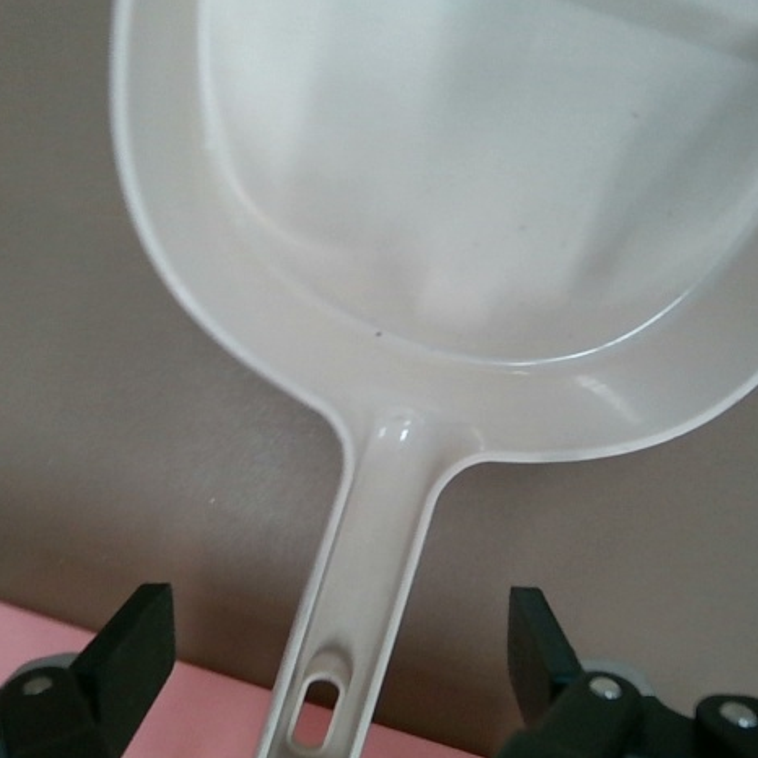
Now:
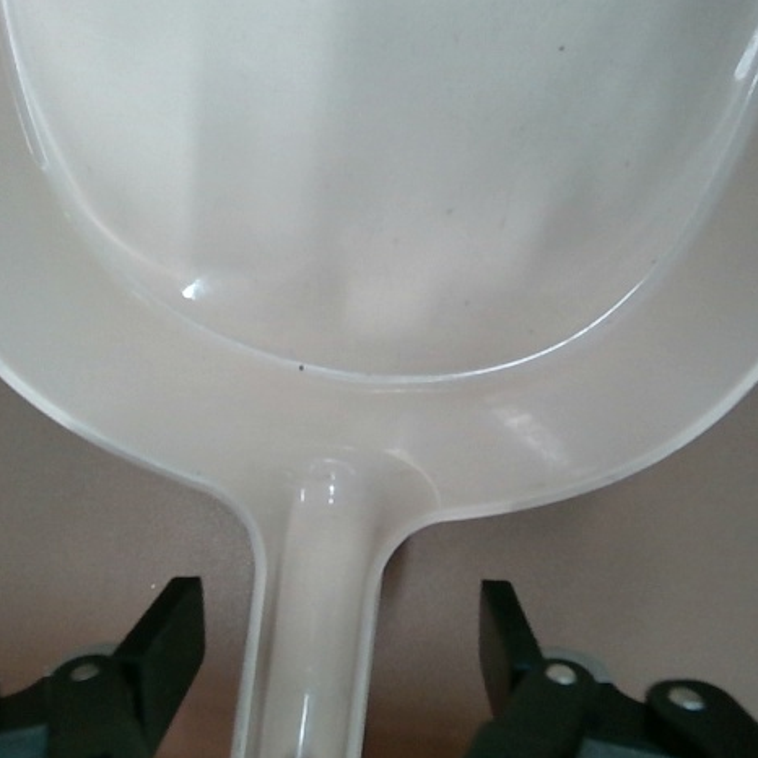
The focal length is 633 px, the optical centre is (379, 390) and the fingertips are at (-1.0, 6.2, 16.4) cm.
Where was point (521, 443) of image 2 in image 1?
[553, 415]
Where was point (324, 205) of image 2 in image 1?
[421, 207]
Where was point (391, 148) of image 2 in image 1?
[483, 171]
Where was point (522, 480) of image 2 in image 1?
[554, 440]
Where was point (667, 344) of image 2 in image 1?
[681, 360]
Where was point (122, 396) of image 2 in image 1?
[251, 328]
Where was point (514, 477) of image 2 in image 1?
[548, 437]
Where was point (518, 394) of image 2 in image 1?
[552, 382]
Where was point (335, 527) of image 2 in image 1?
[404, 456]
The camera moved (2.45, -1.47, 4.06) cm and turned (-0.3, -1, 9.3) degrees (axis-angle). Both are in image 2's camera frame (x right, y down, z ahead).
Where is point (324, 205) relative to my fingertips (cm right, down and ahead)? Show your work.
Same point in image 1: (421, 207)
Lens distortion: small
Without the rotation = (421, 207) rotated by (0.3, 1, -9.3) degrees = (402, 198)
Disparity in x = 402 - 324 = 78 px
Pixels from centre = 402 - 379 = 23 px
Depth = (focal length * move right - pixels from centre * move ahead) / disparity = (633 * 2.45 - 23 * 4.06) / 78 = (1550.85 - 93.38) / 78 = 1457.47 / 78 = 18.7 cm
Right of the camera = (x - centre x) * depth / focal length = (324 - 379) * 18.7 / 633 = -1.6 cm
Down from the camera = (y - centre y) * depth / focal length = (205 - 390) * 18.7 / 633 = -5.5 cm
From the fingertips = (right, down, depth) - fingertips = (-1.6, -5.5, 18.7) - (-1.0, 6.2, 16.4) = (-0.6, -11.7, 2.3) cm
Between the fingers? no
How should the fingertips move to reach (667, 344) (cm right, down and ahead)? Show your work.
Same point in image 1: (681, 360)
Lens distortion: small
Without the rotation = (681, 360) rotated by (0.3, 1, -9.3) degrees = (686, 307)
Disparity in y = 307 - 344 = -37 px
Pixels from centre = 307 - 390 = -83 px
Depth = (focal length * move down - pixels from centre * move ahead) / disparity = (633 * (-1.47) - (-83) * 4.06) / (-37) = (-930.51 - (-336.98)) / (-37) = -593.53 / (-37) = 16.0 cm
Right of the camera = (x - centre x) * depth / focal length = (667 - 379) * 16.0 / 633 = 7.3 cm
Down from the camera = (y - centre y) * depth / focal length = (344 - 390) * 16.0 / 633 = -1.2 cm
From the fingertips = (right, down, depth) - fingertips = (7.3, -1.2, 16.0) - (-1.0, 6.2, 16.4) = (8.3, -7.4, -0.4) cm
Between the fingers? no
